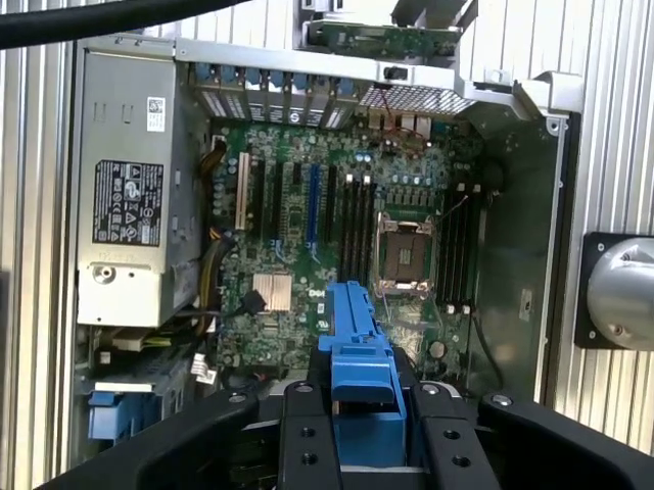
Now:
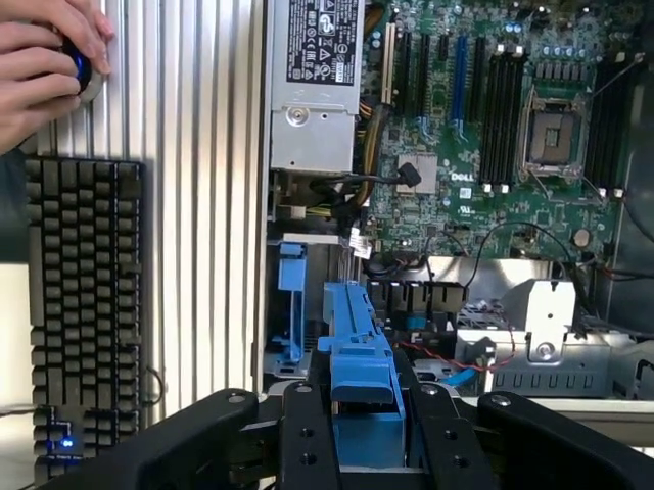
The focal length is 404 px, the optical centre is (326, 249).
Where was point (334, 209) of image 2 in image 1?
[175, 338]
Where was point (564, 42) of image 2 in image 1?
[413, 169]
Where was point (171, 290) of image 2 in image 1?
[24, 404]
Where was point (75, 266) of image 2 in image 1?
out of view
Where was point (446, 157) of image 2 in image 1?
[303, 275]
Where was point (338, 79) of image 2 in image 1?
[144, 240]
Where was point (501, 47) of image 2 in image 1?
[349, 176]
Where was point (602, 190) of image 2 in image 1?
[451, 307]
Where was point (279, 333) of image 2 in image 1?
hidden
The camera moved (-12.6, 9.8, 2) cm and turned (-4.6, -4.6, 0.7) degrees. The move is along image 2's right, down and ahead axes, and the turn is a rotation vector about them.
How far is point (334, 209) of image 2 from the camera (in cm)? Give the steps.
In image 1: (175, 338)
Lens distortion: small
With the camera's turn undone = (175, 338) rotated by (4.6, 4.6, -0.7) degrees = (214, 304)
Parallax in x = 214 - 334 = -120 px
Pixels from centre = 214 - 326 = -112 px
Depth = (focal length × move right - pixels from centre × move ahead) / parallax = (404 × (-12.6) - (-112) × 2) / (-120) = (-5090.4 - (-224)) / (-120) = -4866.4 / (-120) = 40.6 cm
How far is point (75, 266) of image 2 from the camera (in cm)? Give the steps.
In image 1: out of view, so can't triangulate
Estimated depth ≈ 45.0 cm
